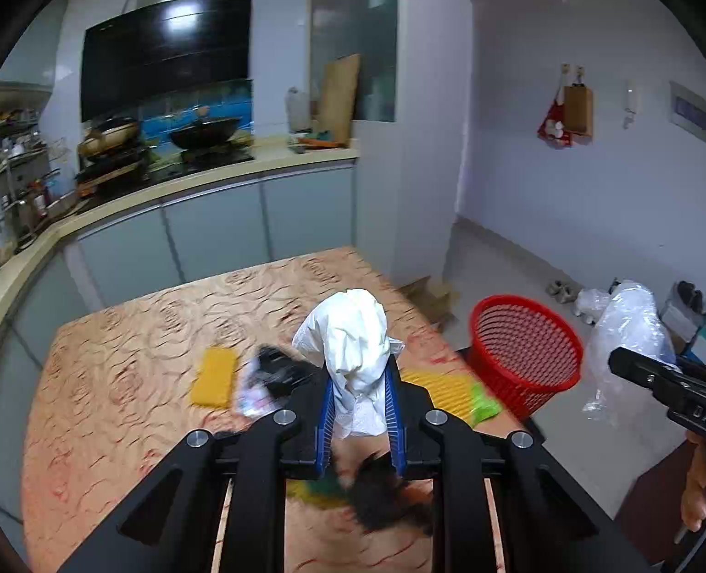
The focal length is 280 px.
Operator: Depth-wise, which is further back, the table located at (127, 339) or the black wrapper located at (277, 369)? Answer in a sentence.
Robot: The more distant is the table.
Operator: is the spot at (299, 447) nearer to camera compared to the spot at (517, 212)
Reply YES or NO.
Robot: YES.
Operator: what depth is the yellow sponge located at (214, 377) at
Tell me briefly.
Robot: Maybe 0.276 m.
